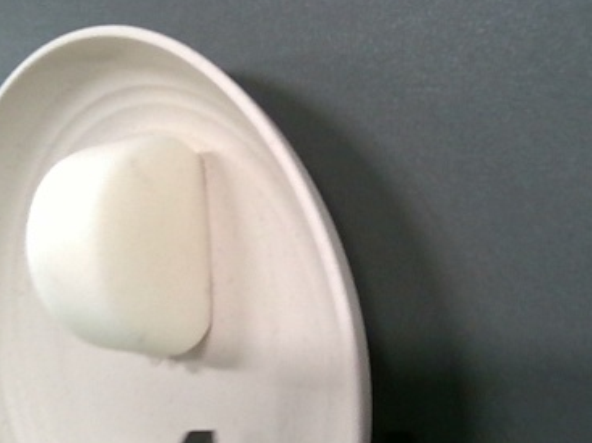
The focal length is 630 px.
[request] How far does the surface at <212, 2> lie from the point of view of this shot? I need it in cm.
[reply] 19.6 centimeters, roughly.
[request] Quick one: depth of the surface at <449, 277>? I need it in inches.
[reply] Somewhere near 5.9 inches.
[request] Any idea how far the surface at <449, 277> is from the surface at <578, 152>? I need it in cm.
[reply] That's roughly 4.2 centimeters.
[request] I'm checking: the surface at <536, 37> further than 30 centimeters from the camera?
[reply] no
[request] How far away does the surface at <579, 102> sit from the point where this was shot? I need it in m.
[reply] About 0.130 meters from the camera.
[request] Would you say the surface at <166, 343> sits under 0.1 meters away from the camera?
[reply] no
